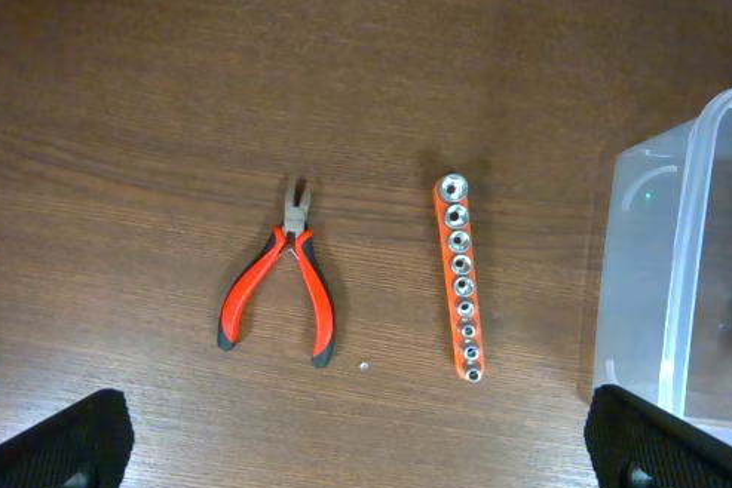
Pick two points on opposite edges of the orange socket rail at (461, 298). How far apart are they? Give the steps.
Actual size ≈ 12.0 cm
Edge pixels: (448, 175), (470, 381)
Apparent size = √((470 - 448)² + (381 - 175)²) = 207 px
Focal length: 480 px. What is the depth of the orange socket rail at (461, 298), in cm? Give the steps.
Distance = focal length × actual size / apparent size = 480 × 12.0 / 207 = 27.8 cm
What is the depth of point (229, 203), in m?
0.298
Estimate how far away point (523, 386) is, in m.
0.293
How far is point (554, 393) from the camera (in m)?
0.292
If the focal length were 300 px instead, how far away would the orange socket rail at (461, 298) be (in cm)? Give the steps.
Distance = focal length × actual size / apparent size = 300 × 12.0 / 207 = 17.4 cm
